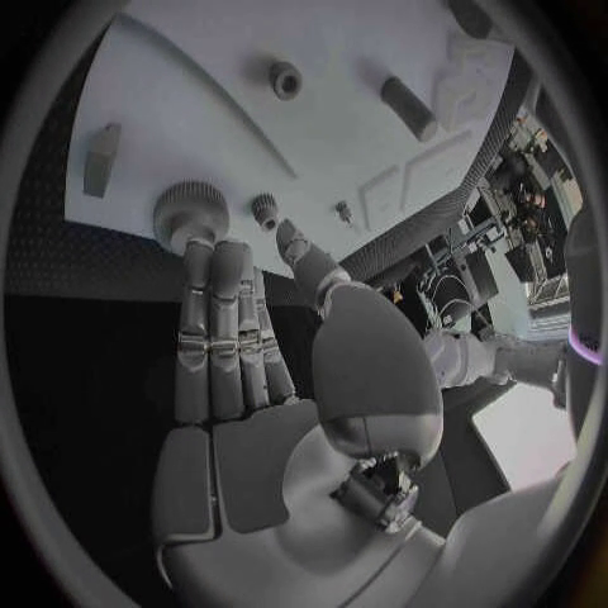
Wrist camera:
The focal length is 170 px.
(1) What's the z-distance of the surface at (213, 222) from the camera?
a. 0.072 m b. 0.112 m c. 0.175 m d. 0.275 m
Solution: b. 0.112 m
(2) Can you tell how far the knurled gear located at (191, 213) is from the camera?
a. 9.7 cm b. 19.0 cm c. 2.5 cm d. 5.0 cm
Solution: a. 9.7 cm
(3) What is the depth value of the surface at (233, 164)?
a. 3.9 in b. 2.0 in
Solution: a. 3.9 in
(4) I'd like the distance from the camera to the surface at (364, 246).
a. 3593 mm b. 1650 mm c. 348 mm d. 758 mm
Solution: c. 348 mm
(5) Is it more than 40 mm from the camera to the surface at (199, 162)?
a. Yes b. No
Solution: a. Yes
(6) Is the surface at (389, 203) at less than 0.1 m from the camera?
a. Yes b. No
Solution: b. No
